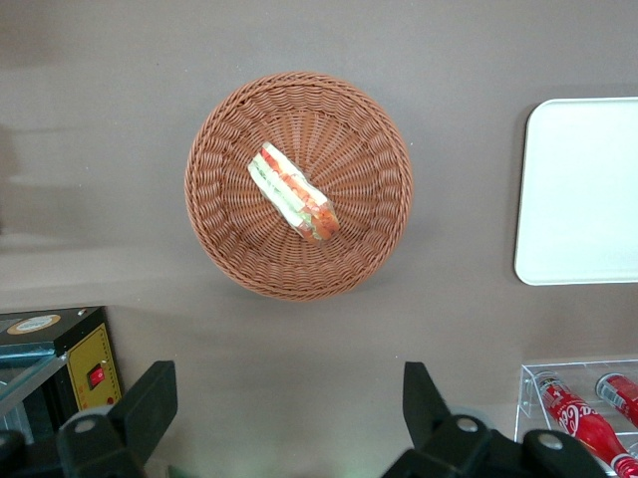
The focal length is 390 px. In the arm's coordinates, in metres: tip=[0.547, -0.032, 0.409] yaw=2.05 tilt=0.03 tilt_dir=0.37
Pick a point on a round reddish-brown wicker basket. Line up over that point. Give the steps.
Round reddish-brown wicker basket: at (324, 123)
Where the gripper would land: (310, 239)
Error right in the image: about 0.018 m
Error up in the image: about 0.139 m
Image right, in the arm's axes = (cos(yaw), sin(yaw)) = (cos(2.05), sin(2.05)) = (-0.461, 0.887)
Image up, in the arm's axes = (-sin(yaw), cos(yaw)) = (-0.887, -0.461)
Move = error right * image right + error up * image up = 0.018 * (-0.461, 0.887) + 0.139 * (-0.887, -0.461) = (-0.132, -0.048) m
New position = tip + move = (0.547, -0.032) + (-0.132, -0.048) = (0.415, -0.080) m
Length of the move = sqrt((-0.132)^2 + (-0.048)^2) = 0.140 m
Already lined up (within 0.02 m)? 0.140 >= 0.02, so no
